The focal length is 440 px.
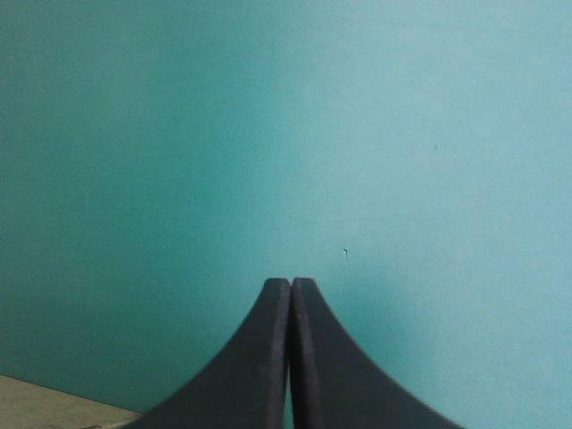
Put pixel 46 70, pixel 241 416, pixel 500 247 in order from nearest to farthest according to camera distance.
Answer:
pixel 241 416 → pixel 500 247 → pixel 46 70

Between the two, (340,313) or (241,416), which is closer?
(241,416)

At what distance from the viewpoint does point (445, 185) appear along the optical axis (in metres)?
0.274

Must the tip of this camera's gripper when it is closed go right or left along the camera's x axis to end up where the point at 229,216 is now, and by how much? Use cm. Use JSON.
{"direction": "left", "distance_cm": 3.9}

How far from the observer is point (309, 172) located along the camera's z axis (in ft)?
0.952

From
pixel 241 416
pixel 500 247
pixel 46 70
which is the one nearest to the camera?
pixel 241 416

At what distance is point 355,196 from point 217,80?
12.8 cm

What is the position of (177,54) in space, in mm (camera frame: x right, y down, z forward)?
(-78, -101, 323)

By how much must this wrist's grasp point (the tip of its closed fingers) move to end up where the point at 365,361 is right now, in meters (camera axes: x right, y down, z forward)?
(0.013, -0.002, -0.042)

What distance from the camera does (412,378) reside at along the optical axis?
258mm

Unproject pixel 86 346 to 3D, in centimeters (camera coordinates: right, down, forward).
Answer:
(-13.3, 10.2, 29.8)

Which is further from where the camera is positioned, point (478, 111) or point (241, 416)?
point (478, 111)

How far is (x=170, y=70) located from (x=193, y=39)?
2.8 centimetres

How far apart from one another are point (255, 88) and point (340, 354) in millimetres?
250

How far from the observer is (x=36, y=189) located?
1.071 feet

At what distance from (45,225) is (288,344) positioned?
0.915 feet

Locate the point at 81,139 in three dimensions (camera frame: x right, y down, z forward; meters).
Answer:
(-0.149, -0.040, 0.327)

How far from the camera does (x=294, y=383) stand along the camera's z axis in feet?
0.324

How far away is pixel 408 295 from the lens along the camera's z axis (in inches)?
10.49

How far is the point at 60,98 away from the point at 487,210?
0.311 m

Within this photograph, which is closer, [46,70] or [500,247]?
[500,247]

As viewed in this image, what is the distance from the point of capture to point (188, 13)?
328 mm

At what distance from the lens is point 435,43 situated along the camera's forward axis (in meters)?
0.291

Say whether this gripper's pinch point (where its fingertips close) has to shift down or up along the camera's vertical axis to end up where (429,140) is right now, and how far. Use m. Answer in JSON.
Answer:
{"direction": "up", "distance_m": 0.066}

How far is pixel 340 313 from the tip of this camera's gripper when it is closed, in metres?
0.158

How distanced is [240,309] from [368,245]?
0.091 metres

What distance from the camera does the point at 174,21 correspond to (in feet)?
1.079
